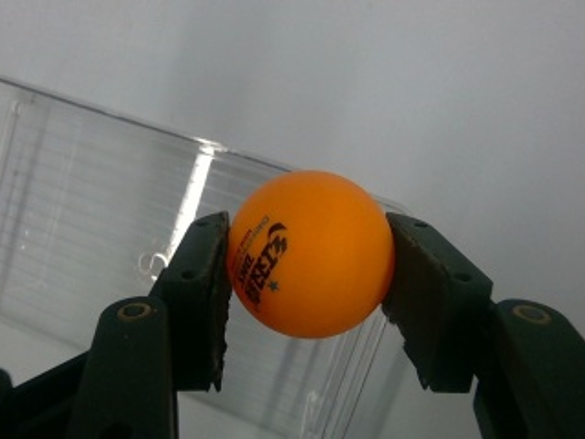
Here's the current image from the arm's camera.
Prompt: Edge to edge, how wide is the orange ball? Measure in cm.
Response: 3.5 cm

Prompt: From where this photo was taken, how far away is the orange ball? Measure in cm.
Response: 7.4 cm, roughly.

